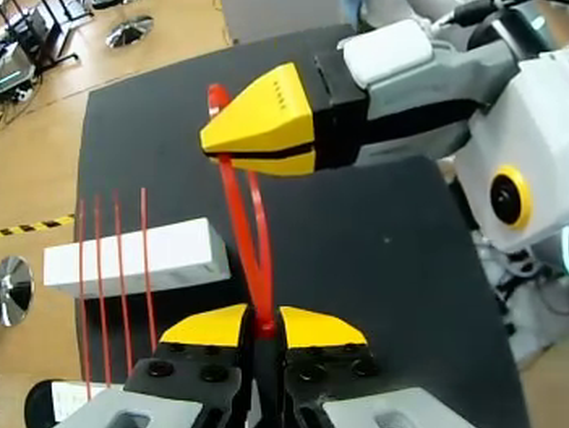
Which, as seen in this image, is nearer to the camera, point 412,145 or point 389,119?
point 389,119

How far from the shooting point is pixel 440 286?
1.632ft

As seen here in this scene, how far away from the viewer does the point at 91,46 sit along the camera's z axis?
206.2cm

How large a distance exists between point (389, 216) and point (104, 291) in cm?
47.8

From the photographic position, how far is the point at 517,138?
112 millimetres

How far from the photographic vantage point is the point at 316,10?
1.69 m

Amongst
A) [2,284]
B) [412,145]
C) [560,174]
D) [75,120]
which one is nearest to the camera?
[560,174]

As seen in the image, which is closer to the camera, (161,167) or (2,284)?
(161,167)

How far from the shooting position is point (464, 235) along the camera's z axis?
1.720 feet

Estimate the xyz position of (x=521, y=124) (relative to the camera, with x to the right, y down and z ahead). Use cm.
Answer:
(9.3, -3.1, 10.7)

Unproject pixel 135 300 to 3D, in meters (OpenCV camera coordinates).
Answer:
(-0.243, 0.151, 0.522)

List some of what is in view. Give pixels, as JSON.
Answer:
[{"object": "red tape", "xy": [242, 229]}]

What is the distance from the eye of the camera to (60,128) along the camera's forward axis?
1.75 meters

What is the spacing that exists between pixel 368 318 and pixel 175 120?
526 mm

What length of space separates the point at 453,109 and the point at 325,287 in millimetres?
413

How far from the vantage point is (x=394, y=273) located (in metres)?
0.52

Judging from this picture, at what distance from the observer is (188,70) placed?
2.381 ft

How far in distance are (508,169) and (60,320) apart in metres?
1.69
